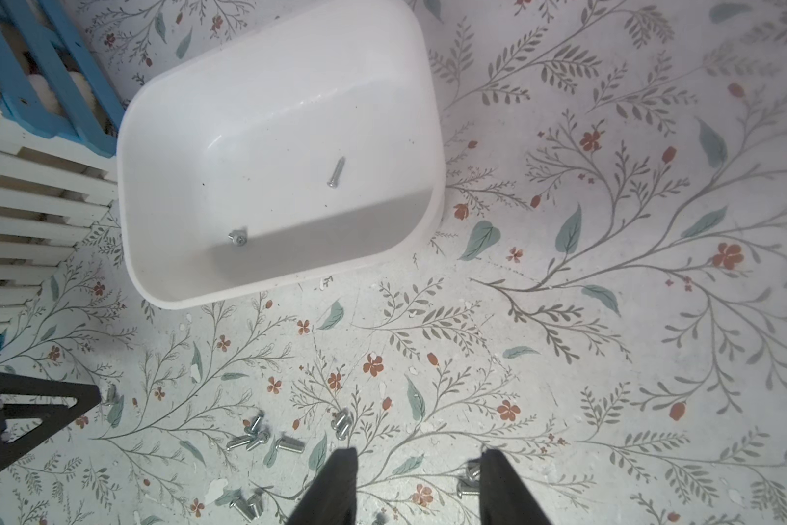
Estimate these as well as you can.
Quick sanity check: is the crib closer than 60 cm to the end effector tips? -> Yes.
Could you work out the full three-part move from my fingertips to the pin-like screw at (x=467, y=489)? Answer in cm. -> Right 3.6 cm / down 14.3 cm / forward 8.8 cm.
